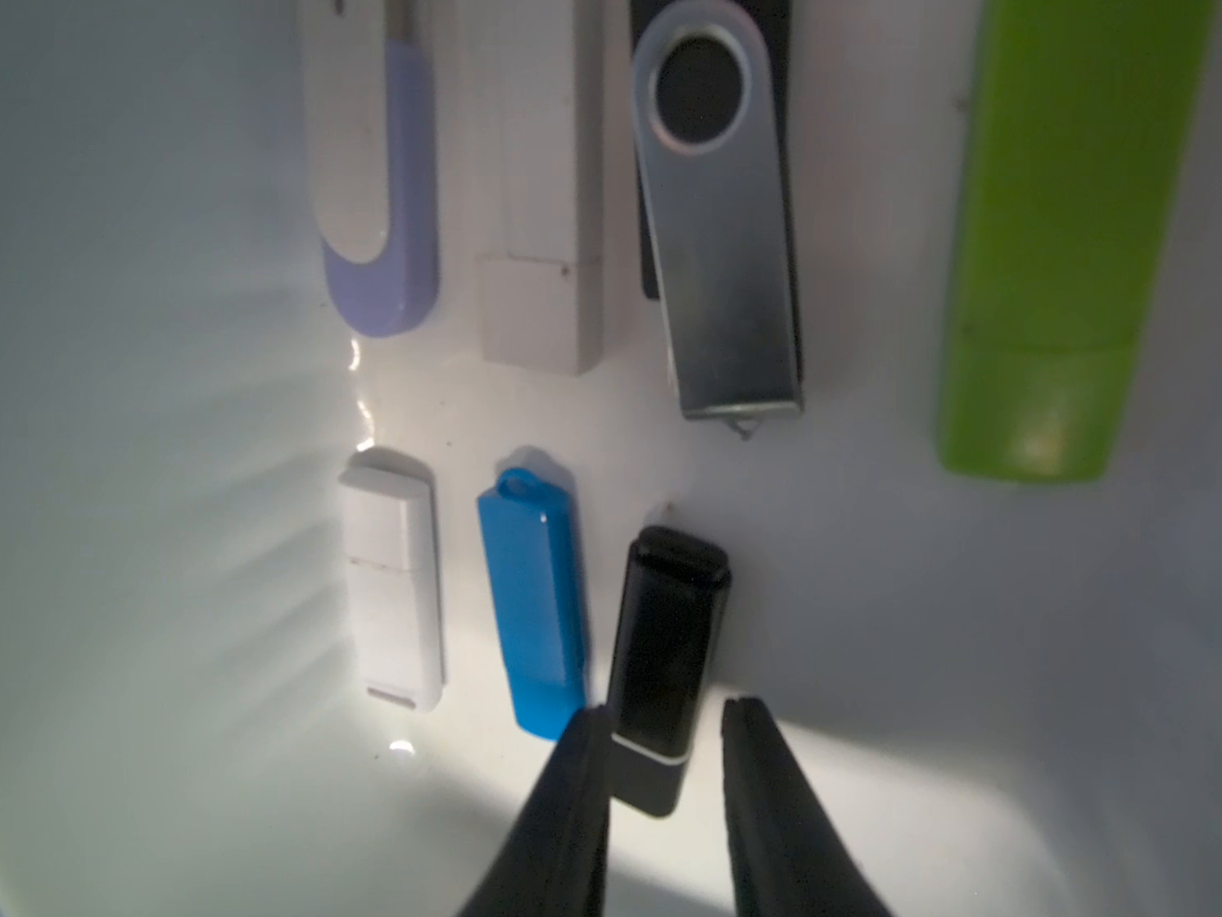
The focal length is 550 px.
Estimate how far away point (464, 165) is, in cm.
8.7
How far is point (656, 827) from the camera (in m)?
0.12
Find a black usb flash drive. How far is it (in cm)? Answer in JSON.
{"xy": [667, 640], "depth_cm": 9.2}
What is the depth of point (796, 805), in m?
0.07
